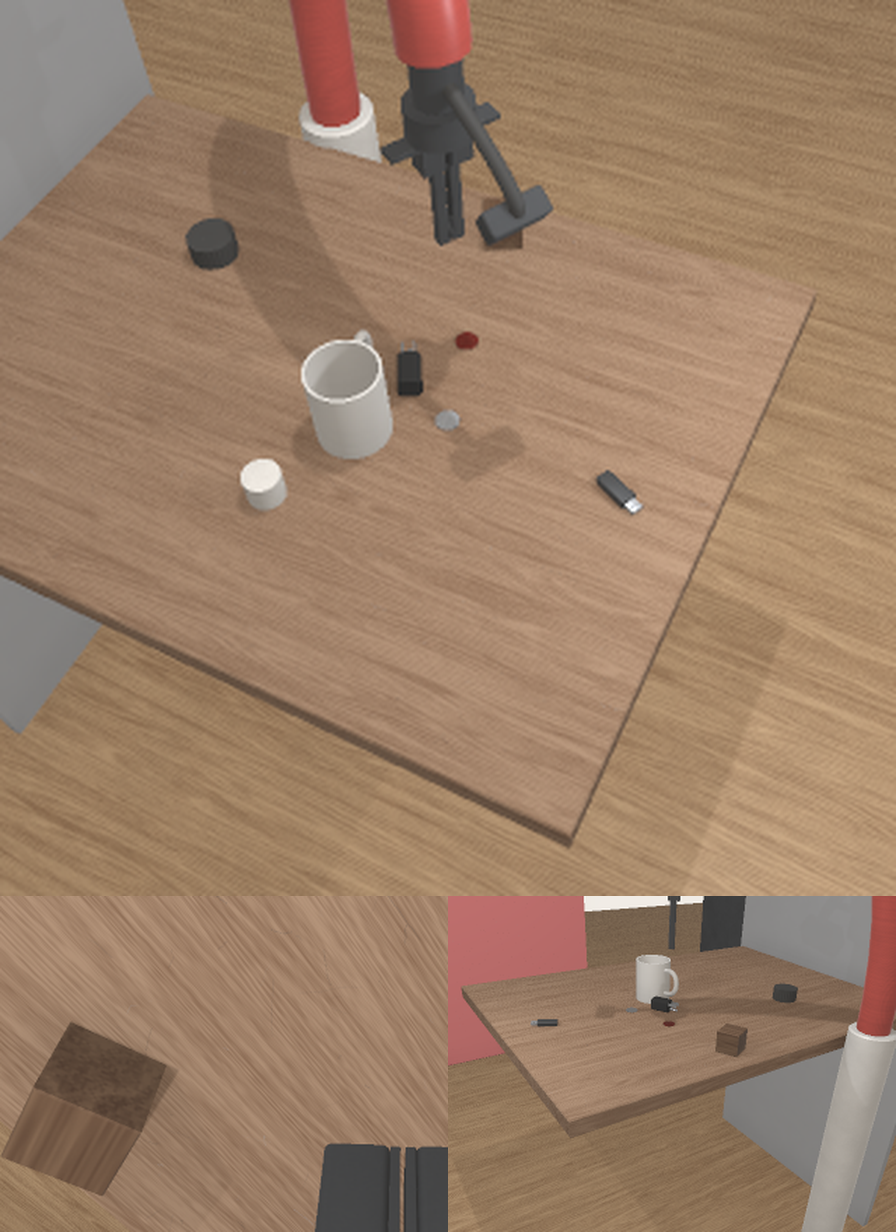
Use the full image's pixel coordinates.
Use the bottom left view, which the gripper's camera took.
How far away does the block near (85, 1110) sit from the point where this was shot? No need to be exact. Answer in a sentence. The block near (85, 1110) sits about 30 cm away.
Let me check the distance from the spot at (432, 1053) to the block near (85, 1110). No need to be exact. Answer in a sentence. I'd say 13 cm.
Work out how far the spot at (279, 1175) is from the camera's viewpoint. No need to be exact. Tell me briefly. Somewhere near 36 cm.
Give me the depth of the spot at (150, 1089). No need to be exact. Tell me briefly. About 32 cm.
distance camera the spot at (32, 1193)
No need to be exact. Answer in a sentence. The camera is 148 cm from the spot at (32, 1193).
Tell me how far into the scene the spot at (191, 986) sits, measured from the camera. No need to be exact. Tell me briefly. About 30 cm from the camera.
